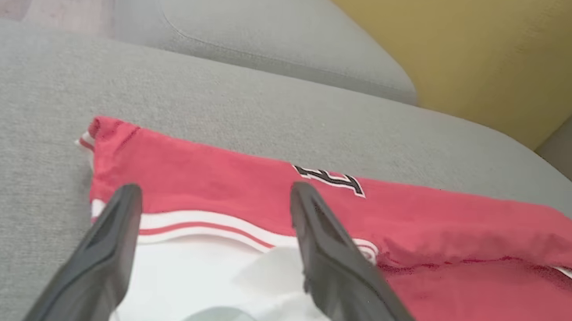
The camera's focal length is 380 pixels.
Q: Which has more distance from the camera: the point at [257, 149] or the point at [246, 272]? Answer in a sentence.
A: The point at [257, 149] is the more distant one.
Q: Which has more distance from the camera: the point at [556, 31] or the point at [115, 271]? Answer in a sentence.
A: The point at [556, 31] is the more distant one.
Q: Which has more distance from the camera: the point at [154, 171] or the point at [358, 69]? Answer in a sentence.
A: The point at [358, 69] is the more distant one.
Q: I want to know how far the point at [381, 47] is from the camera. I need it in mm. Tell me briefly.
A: Around 984 mm.
